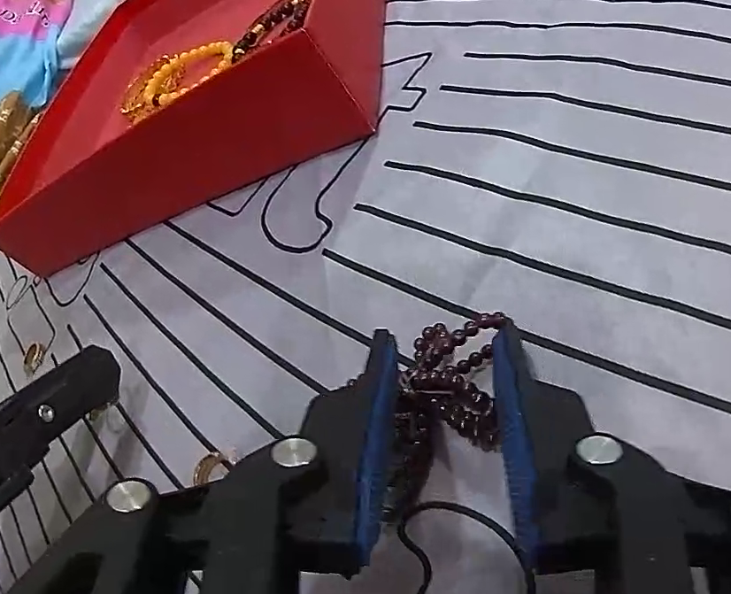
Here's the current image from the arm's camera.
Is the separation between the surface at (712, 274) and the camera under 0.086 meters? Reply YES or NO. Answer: NO
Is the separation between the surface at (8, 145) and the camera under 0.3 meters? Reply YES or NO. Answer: NO
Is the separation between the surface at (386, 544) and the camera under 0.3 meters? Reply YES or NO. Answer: YES
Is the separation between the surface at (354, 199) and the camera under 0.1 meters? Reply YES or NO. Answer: NO
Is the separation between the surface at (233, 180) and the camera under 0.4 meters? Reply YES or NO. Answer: YES
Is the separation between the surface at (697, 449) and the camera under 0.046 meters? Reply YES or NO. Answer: NO
